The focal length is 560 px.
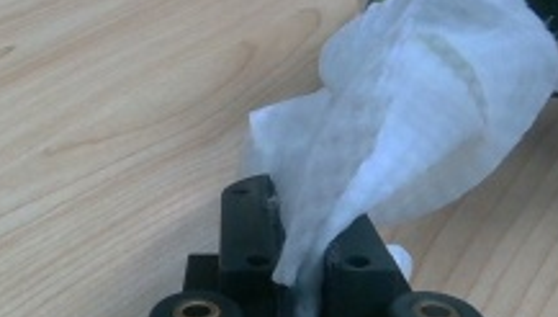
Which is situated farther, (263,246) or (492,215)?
(492,215)

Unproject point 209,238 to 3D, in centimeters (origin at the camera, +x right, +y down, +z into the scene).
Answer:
(-2.1, 2.4, 16.4)

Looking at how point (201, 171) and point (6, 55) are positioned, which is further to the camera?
point (6, 55)

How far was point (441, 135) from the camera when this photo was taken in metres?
0.095

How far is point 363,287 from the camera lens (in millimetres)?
76

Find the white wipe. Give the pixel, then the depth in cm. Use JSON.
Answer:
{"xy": [420, 117], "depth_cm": 9.4}

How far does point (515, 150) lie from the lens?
21.2cm

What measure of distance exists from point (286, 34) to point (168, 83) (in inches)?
2.39

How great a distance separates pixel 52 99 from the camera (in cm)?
19.7

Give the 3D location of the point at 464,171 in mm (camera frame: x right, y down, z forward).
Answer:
(32, 2, 101)

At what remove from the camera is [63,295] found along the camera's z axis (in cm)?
14.4

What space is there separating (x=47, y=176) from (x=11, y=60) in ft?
0.210

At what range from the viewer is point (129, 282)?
0.150 m

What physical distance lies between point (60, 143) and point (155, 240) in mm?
52

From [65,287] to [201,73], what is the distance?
0.341 feet

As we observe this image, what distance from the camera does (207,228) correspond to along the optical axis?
167 millimetres

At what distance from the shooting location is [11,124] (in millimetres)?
186

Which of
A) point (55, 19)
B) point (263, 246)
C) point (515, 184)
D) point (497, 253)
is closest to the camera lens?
point (263, 246)
